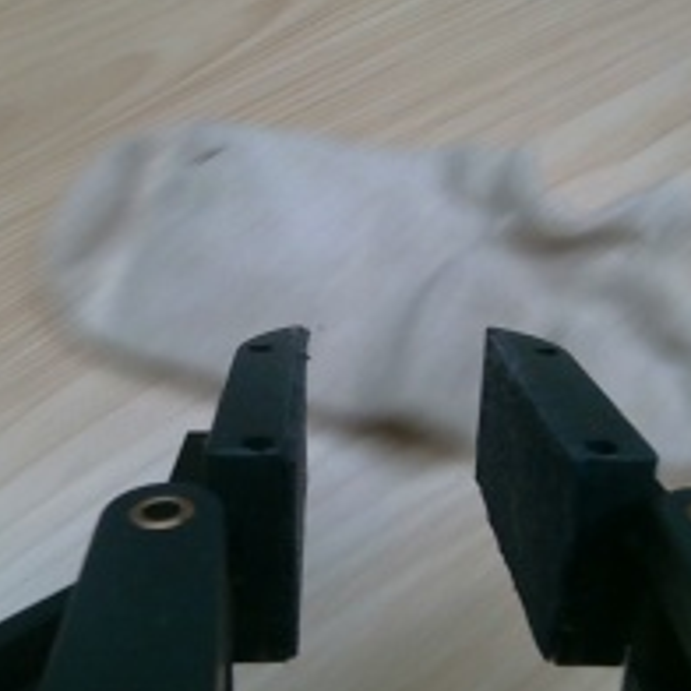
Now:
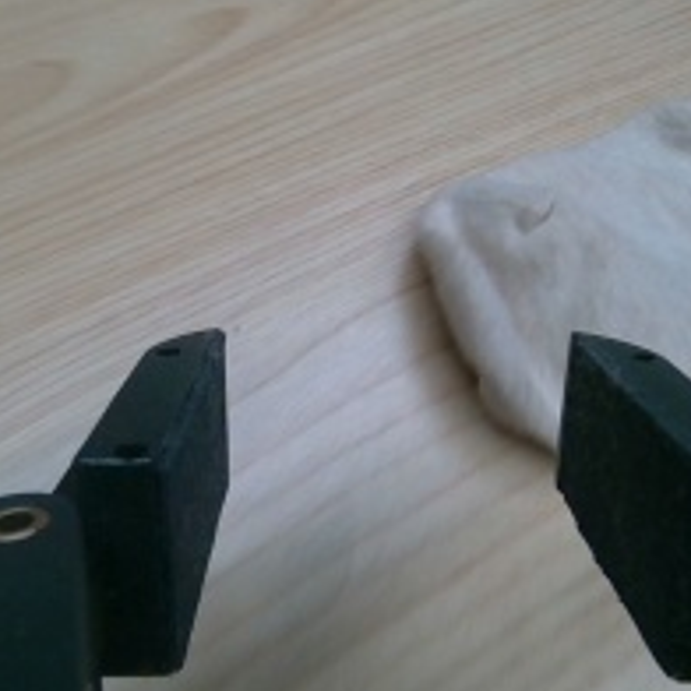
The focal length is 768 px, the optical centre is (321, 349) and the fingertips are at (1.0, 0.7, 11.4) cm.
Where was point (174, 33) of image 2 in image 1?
[233, 20]
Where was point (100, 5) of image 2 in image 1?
[174, 5]
